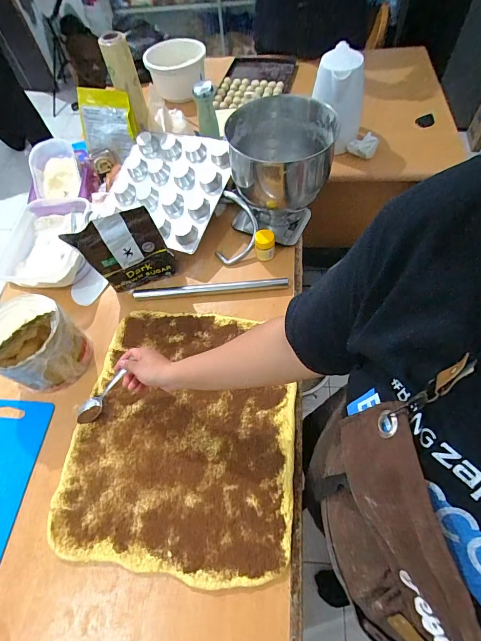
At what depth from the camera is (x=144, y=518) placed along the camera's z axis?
1.820ft

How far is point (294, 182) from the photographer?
687 millimetres

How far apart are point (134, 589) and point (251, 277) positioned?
2.001 ft

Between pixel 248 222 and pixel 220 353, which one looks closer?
pixel 220 353

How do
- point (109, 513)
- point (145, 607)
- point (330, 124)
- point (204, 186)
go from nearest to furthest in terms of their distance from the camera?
point (145, 607) → point (109, 513) → point (330, 124) → point (204, 186)

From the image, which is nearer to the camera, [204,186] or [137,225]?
[137,225]

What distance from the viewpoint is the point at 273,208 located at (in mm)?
759

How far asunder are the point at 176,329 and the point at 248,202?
33.4 cm

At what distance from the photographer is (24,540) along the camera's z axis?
0.564 m

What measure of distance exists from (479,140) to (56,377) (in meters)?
2.340

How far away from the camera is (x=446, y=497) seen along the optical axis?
0.713 ft

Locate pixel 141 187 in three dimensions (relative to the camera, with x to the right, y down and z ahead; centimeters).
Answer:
(-24.7, -33.3, 84.9)

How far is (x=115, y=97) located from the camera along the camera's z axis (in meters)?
0.831

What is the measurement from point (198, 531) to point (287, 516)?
144 millimetres

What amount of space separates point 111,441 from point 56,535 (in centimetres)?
15.9

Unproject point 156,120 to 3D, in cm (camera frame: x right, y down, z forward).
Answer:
(-22.6, -54.1, 91.7)

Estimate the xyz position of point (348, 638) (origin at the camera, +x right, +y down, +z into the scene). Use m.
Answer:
(0.311, 0.917, 0.979)

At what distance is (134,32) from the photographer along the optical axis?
1.137 m

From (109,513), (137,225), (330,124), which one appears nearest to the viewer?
(109,513)

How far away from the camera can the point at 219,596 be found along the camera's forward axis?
1.645 ft

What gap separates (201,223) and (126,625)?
729 mm

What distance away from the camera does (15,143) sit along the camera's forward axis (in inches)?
75.99

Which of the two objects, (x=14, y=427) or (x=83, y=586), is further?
(x=14, y=427)
